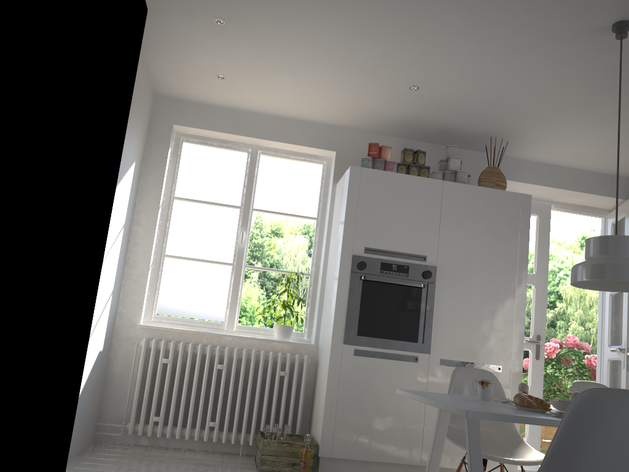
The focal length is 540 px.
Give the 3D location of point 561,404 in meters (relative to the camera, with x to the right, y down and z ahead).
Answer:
(1.07, 0.63, 2.35)

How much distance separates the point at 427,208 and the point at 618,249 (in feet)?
5.19

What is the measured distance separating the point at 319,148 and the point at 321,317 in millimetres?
1342

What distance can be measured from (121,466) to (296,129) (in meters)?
2.71

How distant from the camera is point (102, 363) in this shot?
12.2 feet

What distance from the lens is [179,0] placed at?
294 centimetres

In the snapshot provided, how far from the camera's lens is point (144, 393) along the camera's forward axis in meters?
3.75

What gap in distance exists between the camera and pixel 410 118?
407 cm

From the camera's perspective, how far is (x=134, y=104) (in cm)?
357

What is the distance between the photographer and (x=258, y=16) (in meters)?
3.01

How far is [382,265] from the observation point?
12.3 feet

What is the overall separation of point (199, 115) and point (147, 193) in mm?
733

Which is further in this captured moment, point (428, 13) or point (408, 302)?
point (408, 302)

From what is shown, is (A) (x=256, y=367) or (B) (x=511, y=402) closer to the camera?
(B) (x=511, y=402)

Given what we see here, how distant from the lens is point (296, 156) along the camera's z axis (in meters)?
4.48

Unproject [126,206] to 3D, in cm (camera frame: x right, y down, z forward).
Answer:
(-130, -35, 377)

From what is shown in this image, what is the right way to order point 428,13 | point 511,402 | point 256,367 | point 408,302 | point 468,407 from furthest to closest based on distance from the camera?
1. point 256,367
2. point 408,302
3. point 428,13
4. point 511,402
5. point 468,407

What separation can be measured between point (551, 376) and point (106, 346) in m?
4.58

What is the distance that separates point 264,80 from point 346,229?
117 centimetres

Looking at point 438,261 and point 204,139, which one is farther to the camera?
point 204,139

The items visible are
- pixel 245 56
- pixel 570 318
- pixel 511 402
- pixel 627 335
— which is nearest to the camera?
pixel 511 402

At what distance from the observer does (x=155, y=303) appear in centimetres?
415

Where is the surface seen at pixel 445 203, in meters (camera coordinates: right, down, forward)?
(0.94, -0.38, 3.90)
